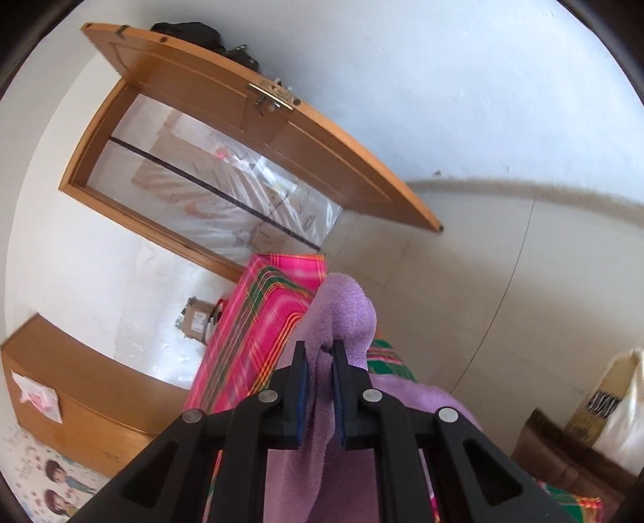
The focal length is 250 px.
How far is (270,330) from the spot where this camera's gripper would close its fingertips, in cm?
24.6

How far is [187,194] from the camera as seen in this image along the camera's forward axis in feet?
4.834

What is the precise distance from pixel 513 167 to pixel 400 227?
2.342 feet

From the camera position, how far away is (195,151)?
140.9 cm

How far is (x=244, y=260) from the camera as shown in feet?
5.687

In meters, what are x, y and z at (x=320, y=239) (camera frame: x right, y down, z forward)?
(0.006, -0.345, 1.951)

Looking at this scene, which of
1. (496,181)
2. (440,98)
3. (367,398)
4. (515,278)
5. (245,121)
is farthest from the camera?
(245,121)

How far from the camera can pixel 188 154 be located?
1397 mm

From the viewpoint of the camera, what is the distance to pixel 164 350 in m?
1.418

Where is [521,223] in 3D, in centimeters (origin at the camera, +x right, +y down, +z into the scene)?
(75.8, -22.2, 67.7)

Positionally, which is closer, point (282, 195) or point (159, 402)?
point (159, 402)

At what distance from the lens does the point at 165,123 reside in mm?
1252

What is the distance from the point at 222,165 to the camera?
151.5 centimetres

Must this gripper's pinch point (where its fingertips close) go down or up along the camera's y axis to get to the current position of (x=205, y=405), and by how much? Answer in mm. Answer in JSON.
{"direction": "down", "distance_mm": 270}

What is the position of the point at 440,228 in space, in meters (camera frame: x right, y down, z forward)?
(0.555, -0.252, 1.024)

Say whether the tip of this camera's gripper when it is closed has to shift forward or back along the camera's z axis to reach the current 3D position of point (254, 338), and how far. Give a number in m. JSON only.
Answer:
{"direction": "forward", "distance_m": 0.269}

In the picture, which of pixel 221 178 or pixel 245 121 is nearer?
pixel 245 121

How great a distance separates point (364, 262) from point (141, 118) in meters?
1.934

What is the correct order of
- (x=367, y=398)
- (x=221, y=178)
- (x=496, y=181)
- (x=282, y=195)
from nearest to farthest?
(x=367, y=398) < (x=496, y=181) < (x=221, y=178) < (x=282, y=195)

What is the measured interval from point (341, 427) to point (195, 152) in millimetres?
1877

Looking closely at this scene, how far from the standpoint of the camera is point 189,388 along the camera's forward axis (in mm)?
1558

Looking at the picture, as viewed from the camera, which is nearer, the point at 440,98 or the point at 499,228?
the point at 440,98

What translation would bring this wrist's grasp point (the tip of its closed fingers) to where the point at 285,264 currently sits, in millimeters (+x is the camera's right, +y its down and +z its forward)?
(-95, -88, 541)

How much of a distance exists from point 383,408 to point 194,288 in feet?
5.131

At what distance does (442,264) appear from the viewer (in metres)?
0.955

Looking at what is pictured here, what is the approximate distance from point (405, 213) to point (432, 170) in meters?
0.261

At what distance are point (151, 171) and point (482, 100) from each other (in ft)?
6.187
